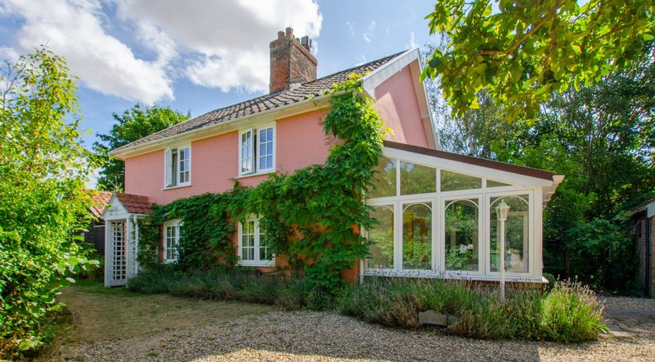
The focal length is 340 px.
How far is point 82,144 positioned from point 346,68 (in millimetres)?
8975

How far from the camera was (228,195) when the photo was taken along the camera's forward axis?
428 inches

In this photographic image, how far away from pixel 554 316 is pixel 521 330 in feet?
1.95

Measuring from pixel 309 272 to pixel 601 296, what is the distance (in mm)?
9213

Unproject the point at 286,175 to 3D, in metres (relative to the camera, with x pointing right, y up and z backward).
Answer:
(-1.13, 0.16, -9.46)

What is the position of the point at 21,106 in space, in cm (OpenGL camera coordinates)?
(-479, 116, -540)

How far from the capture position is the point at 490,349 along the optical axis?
5027 mm

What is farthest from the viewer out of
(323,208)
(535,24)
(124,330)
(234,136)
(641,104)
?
(641,104)

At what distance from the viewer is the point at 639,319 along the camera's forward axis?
715 cm

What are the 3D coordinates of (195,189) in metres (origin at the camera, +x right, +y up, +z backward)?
(-4.66, -0.29, -12.15)

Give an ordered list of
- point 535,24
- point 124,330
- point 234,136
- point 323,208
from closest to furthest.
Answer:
point 535,24, point 124,330, point 323,208, point 234,136

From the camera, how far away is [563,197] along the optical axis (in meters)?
14.1

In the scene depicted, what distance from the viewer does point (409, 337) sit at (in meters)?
5.55

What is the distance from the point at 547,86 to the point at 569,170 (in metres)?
11.9

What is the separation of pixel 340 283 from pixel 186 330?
356 cm

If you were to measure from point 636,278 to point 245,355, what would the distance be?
1292 cm

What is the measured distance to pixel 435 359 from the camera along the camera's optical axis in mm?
4676

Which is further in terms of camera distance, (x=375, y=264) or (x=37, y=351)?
(x=375, y=264)

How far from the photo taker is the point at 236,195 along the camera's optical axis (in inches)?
413

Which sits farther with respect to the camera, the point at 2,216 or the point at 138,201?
the point at 138,201

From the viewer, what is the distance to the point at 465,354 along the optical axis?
4.84 m

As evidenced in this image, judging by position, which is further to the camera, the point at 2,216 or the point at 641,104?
the point at 641,104

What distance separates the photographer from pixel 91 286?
1225cm
